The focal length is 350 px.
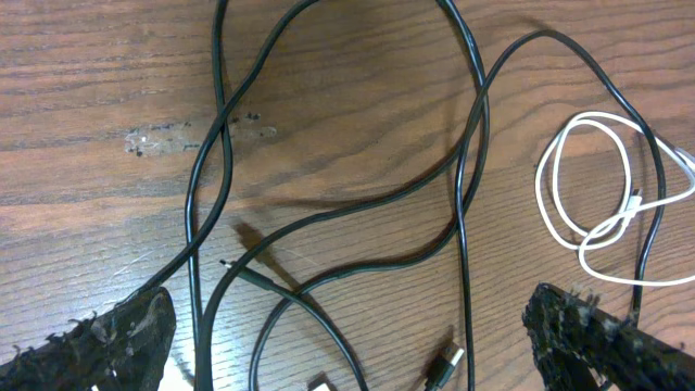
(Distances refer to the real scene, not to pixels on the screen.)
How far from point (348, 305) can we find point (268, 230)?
7.0cm

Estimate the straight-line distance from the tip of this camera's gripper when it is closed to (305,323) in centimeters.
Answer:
13.3

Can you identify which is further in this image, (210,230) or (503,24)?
(503,24)

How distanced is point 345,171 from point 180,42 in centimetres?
11.9

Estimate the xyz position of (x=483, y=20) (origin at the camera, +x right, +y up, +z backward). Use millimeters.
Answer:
(98, 122, -246)

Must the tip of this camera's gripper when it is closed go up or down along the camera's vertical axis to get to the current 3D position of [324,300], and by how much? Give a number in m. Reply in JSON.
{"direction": "down", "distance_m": 0.032}

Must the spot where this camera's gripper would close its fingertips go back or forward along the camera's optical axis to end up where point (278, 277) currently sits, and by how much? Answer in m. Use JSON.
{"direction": "forward", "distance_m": 0.118}

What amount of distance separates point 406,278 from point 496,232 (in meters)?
0.076

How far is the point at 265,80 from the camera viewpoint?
8.22 inches

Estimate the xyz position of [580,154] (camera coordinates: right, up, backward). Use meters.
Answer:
(0.183, 0.030, -0.271)

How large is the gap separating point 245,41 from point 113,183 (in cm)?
10.8

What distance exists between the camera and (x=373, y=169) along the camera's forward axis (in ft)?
0.746

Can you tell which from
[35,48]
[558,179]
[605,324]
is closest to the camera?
[605,324]

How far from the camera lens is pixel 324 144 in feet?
0.717

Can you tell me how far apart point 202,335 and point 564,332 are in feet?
0.608

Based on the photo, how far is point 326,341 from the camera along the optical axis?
0.222 meters

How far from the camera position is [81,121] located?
0.604 feet

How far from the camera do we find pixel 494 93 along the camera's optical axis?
250 mm

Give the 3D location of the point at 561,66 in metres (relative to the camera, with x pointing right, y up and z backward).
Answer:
(0.165, 0.097, -0.265)

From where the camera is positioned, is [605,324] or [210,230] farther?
[210,230]

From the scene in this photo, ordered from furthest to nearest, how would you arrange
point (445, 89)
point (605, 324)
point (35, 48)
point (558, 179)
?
point (558, 179) > point (445, 89) > point (35, 48) > point (605, 324)

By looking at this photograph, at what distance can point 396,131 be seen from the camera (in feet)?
0.758

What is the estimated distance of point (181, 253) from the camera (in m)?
0.198

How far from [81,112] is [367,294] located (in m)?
0.193

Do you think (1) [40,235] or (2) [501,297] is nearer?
(1) [40,235]

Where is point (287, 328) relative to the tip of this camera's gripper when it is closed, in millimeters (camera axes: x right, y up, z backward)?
(-35, -47, -120)

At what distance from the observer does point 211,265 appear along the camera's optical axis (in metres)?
0.203
